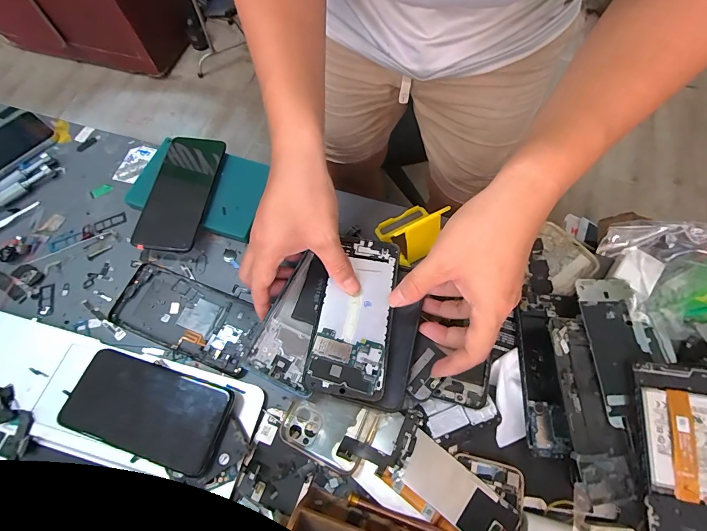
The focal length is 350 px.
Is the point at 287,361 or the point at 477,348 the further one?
the point at 287,361

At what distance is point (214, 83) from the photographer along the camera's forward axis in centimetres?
149.2

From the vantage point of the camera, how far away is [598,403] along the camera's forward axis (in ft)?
1.09

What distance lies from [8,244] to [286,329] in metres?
0.37

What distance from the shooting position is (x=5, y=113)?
0.52m

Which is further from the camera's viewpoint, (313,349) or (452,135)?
(452,135)

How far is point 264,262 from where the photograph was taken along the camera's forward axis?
32.0 cm

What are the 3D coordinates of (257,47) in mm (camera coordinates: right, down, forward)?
(-84, -191, 311)

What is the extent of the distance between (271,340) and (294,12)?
302mm

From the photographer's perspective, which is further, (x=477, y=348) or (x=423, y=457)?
(x=423, y=457)

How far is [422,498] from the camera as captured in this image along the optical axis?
12.05 inches

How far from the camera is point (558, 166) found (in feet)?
0.82

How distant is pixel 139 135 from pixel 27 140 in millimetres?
1109

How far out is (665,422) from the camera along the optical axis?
0.32m

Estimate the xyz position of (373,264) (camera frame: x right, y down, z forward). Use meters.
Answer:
(0.021, -0.001, 0.371)

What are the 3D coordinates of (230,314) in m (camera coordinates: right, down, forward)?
(-0.135, 0.053, 0.389)

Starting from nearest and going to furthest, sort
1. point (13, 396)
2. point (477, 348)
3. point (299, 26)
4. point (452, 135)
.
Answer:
point (477, 348), point (299, 26), point (13, 396), point (452, 135)

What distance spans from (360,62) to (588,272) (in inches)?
15.90

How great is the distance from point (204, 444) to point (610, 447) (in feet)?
1.20

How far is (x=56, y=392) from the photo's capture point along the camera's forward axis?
356 mm

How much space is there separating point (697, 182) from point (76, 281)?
186.6 centimetres

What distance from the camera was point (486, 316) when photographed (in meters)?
0.27

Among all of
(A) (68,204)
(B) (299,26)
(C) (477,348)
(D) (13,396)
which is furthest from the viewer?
(A) (68,204)
